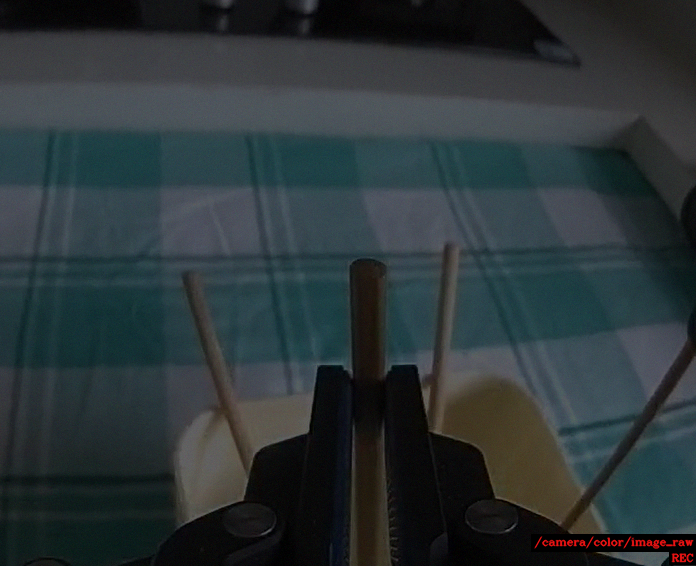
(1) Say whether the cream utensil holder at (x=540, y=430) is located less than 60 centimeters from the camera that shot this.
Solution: Yes.
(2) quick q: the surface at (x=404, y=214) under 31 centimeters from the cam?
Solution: No.
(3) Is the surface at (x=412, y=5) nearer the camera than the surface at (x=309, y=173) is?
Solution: No.
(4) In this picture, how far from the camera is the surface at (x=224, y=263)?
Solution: About 48.8 centimeters.
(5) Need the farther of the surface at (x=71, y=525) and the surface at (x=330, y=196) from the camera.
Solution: The surface at (x=330, y=196).
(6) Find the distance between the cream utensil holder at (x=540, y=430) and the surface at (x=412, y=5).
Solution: About 60.4 centimeters.
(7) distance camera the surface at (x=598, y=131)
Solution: About 69.1 centimeters.
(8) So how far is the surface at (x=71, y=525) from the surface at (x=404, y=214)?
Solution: About 36.6 centimeters.
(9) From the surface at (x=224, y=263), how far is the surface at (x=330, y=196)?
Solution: About 12.3 centimeters.
